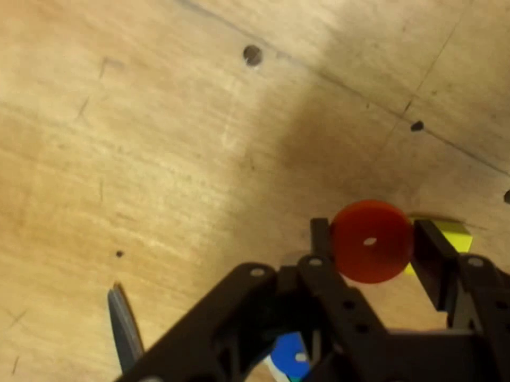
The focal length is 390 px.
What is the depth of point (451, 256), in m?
0.133
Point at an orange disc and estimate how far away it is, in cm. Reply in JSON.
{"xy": [372, 231], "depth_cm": 16.4}
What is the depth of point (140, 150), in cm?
19.8
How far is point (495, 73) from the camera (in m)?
0.185
